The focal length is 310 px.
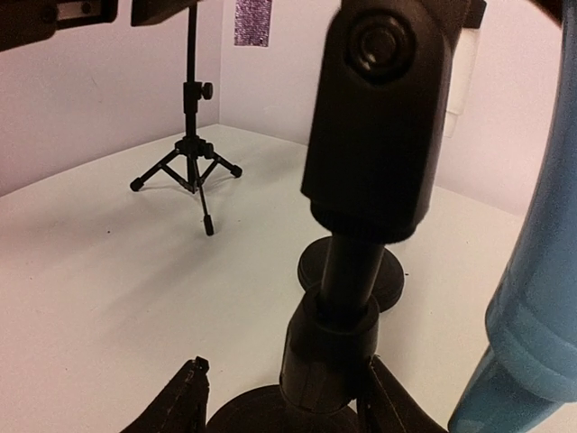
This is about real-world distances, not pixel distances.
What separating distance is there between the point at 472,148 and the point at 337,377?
1.917 ft

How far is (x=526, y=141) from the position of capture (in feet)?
1.439

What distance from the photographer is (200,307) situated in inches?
10.12

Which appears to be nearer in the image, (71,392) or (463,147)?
(71,392)

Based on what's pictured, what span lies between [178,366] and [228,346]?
4.3 centimetres

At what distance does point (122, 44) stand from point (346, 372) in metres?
0.668

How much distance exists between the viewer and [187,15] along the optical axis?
0.596m

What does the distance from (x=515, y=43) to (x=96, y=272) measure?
713mm

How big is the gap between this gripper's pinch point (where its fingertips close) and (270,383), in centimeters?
12.3

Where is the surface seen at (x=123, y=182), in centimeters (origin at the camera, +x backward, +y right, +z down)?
(-45.6, -25.6, -5.6)

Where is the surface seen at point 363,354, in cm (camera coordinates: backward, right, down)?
(-7.0, 2.0, 3.4)

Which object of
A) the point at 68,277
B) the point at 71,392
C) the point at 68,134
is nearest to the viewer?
the point at 71,392

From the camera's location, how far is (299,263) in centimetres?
30.6

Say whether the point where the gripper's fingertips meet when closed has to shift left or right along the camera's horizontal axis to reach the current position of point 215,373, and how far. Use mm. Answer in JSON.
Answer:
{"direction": "left", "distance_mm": 48}

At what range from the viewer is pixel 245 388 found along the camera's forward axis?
19.3 centimetres

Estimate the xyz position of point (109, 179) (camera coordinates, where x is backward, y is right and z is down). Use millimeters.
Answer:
(-463, -289, -62)

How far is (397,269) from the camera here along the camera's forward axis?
0.304 metres

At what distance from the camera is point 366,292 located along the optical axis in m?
0.065

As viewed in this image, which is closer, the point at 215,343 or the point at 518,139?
the point at 215,343

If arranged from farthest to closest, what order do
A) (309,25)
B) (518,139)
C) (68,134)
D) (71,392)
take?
(309,25) > (68,134) > (518,139) > (71,392)

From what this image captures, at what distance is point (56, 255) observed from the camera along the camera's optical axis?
0.287 m

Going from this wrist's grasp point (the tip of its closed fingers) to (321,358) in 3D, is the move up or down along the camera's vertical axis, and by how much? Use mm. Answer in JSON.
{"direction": "up", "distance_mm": 18}

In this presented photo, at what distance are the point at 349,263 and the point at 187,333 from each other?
20.9 centimetres

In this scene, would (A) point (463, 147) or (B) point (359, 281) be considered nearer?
(B) point (359, 281)

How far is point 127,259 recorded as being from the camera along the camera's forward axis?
0.983 feet

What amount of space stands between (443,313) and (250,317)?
0.184 meters

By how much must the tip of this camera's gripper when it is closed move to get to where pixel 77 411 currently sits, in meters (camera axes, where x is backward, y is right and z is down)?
(-0.058, -0.141, 0.082)
